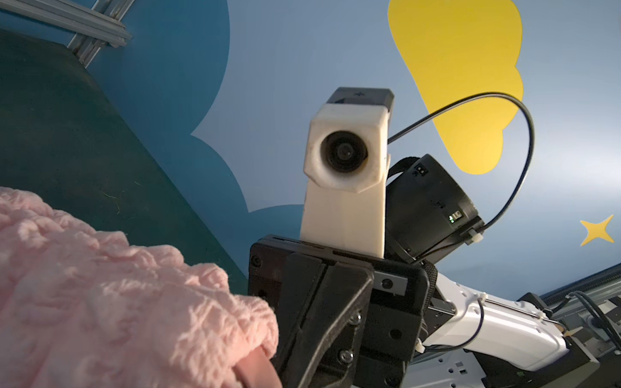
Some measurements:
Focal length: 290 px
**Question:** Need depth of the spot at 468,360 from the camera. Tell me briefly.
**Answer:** The distance between the lens and the spot at 468,360 is 419 millimetres.

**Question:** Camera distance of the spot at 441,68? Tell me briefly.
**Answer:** From the viewpoint of this photo, the spot at 441,68 is 581 millimetres away.

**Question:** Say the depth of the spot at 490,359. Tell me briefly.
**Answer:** The spot at 490,359 sits 396 millimetres from the camera.

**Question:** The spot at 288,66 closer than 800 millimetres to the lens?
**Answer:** Yes.

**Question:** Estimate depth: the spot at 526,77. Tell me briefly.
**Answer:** The spot at 526,77 lies at roughly 577 millimetres from the camera.

